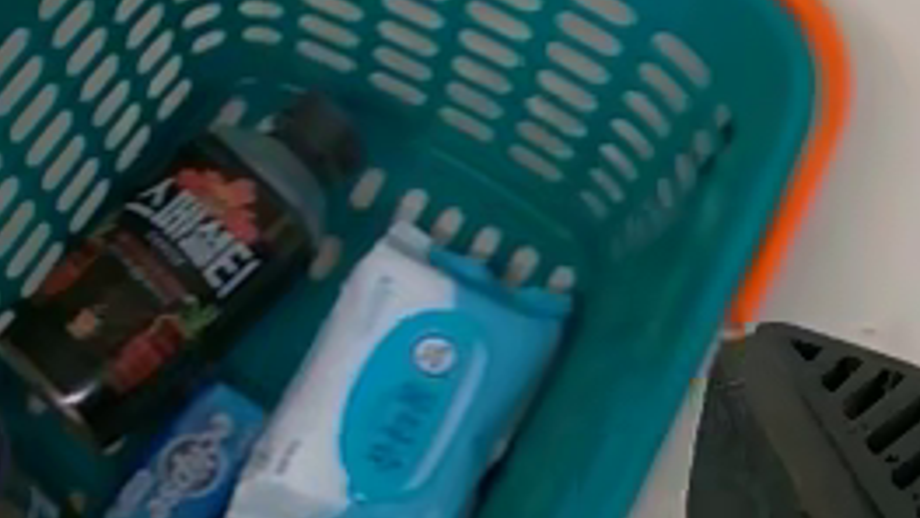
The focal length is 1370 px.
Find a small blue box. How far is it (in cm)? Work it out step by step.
Position in the image: (187, 470)
Edges: (154, 449), (224, 502)
Size in pixels = sqrt((224 - 154)^2 + (502 - 449)^2) = 88 px
Physical size ≈ 3.4 cm
Depth = focal length * physical size / size in pixels = 1370 * 3.4 / 88 = 52.9 cm
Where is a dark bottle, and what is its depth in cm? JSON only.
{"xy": [176, 267], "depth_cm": 51.3}
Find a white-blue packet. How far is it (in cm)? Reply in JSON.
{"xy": [404, 425], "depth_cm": 50.7}
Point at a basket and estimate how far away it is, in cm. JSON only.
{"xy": [795, 92], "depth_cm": 39.8}
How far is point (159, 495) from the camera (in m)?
0.524
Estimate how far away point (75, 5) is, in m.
0.486
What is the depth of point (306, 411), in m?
0.512
